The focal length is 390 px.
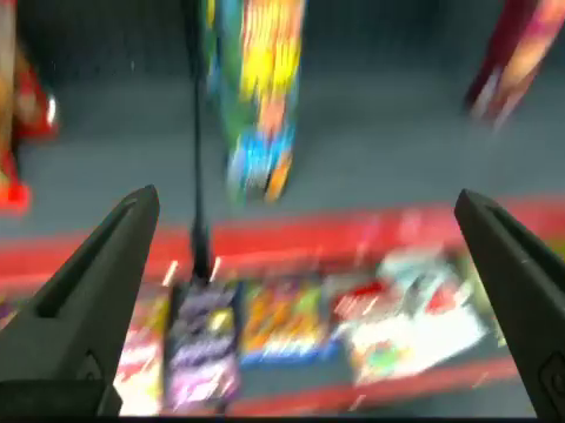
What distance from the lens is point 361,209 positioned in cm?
36.1

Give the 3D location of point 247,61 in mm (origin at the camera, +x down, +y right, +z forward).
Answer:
(-106, -24, 274)

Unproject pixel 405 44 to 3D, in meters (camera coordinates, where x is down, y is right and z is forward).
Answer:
(-0.247, 0.182, 0.573)

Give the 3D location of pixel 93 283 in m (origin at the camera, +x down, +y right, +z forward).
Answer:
(0.016, -0.041, 0.084)

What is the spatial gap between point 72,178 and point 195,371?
0.401 m

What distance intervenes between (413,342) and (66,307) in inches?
28.30

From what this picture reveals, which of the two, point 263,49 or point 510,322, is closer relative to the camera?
point 510,322

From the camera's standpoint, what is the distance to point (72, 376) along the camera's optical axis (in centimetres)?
7.0

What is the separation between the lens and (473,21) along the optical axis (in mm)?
570

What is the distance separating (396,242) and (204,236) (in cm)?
18.0

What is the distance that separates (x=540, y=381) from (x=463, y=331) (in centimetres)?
72.2

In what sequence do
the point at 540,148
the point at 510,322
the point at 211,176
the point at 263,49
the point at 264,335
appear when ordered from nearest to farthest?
the point at 510,322, the point at 263,49, the point at 211,176, the point at 540,148, the point at 264,335

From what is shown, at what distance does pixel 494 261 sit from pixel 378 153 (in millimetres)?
346

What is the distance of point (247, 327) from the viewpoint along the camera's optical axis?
26.85 inches

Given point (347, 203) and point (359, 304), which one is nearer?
point (347, 203)

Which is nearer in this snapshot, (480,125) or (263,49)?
(263,49)

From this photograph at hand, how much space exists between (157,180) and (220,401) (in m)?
0.411

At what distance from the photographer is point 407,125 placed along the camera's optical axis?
0.487 m

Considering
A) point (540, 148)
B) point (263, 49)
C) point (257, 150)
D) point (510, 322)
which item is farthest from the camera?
point (540, 148)

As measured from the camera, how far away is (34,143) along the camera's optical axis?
0.421 m

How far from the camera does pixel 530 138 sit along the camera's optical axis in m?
0.480

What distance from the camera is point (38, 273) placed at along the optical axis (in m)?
0.324

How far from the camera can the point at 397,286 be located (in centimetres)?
75.0
